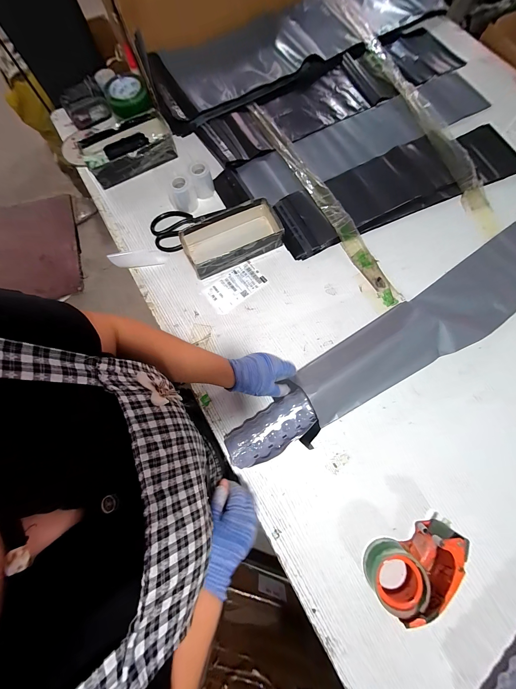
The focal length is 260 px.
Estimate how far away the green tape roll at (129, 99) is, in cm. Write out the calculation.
Edges: (118, 75), (134, 117)
Physical size ≈ 11.5 cm
Size in the image = sqrt((134 - 118)^2 + (117 - 75)^2) = 45 px
Distance = focal length * physical size / size in the image = 260 * 11.5 / 45 = 66.4 cm
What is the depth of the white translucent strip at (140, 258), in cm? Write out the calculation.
Edges: (111, 262), (166, 256)
Physical size ≈ 13.1 cm
Size in the image = sqrt((166 - 111)^2 + (262 - 256)^2) = 55 px
Distance = focal length * physical size / size in the image = 260 * 13.1 / 55 = 61.9 cm
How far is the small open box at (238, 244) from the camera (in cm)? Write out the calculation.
Edges: (187, 257), (278, 218)
Physical size ≈ 22.7 cm
Size in the image = sqrt((278 - 187)^2 + (257 - 218)^2) = 99 px
Distance = focal length * physical size / size in the image = 260 * 22.7 / 99 = 59.6 cm
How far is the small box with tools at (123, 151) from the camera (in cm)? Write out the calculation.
Edges: (87, 167), (170, 130)
Physical size ≈ 23.7 cm
Size in the image = sqrt((170 - 87)^2 + (167 - 130)^2) = 91 px
Distance = focal length * physical size / size in the image = 260 * 23.7 / 91 = 67.7 cm
